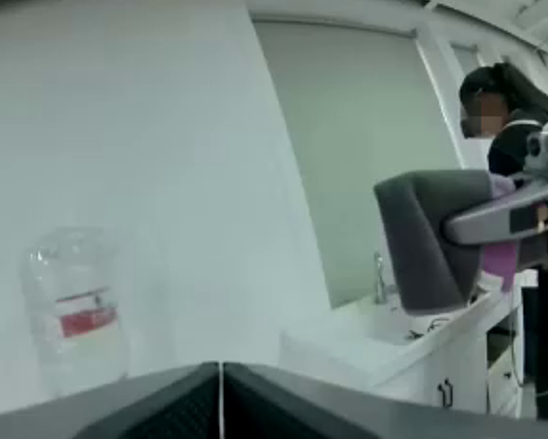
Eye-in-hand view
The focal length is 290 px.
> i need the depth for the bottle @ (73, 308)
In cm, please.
It's about 58.5 cm away.
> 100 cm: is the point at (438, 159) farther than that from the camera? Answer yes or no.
Yes
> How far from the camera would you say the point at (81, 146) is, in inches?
Approximately 39.6 in.
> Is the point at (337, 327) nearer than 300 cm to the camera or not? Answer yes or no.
Yes
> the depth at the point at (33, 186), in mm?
The point at (33, 186) sits about 916 mm away.
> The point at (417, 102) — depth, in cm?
I'd say 197.0 cm.
